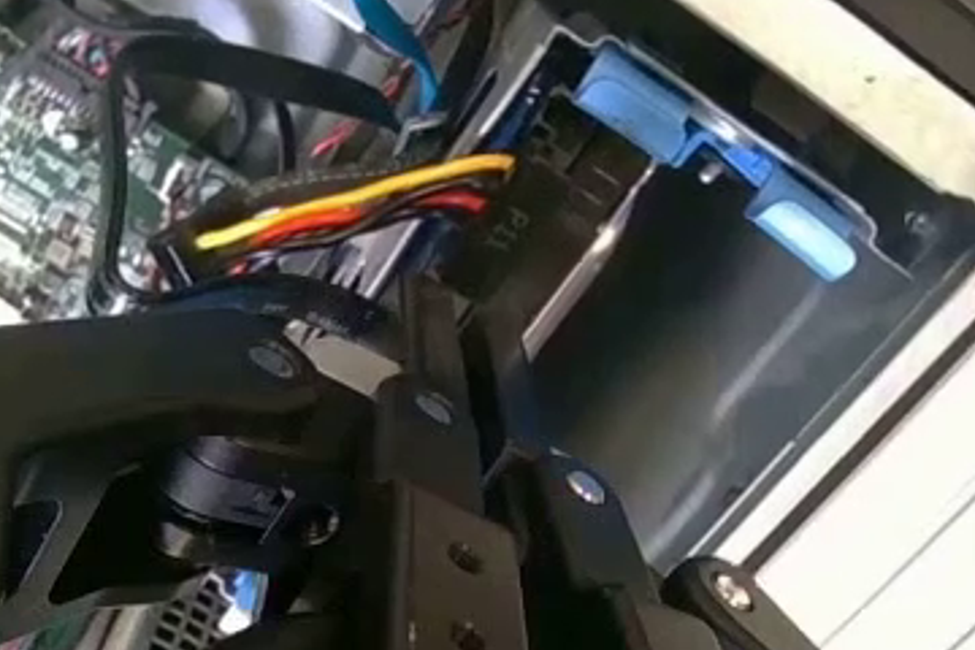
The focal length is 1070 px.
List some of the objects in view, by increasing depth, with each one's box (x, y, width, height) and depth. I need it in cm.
black cable: [149, 274, 252, 86], 13.9 cm
blue drive bracket: [574, 46, 295, 236], 14.7 cm

